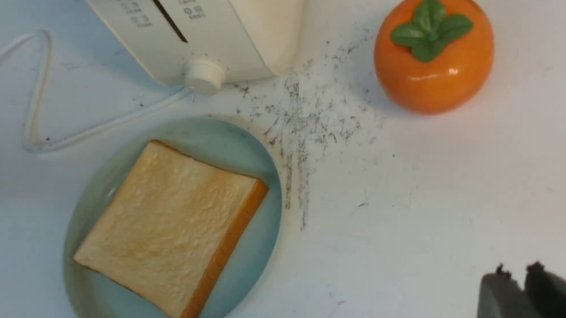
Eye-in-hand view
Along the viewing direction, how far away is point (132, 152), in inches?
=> Estimated at 18.8 in.
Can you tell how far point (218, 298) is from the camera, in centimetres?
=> Around 37.9 cm.
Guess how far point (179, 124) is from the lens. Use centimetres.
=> Around 46.7 cm.
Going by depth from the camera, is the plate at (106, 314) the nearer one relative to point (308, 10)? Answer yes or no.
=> Yes.
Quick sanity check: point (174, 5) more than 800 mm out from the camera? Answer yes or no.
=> No.
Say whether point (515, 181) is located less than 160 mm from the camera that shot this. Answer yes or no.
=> No.
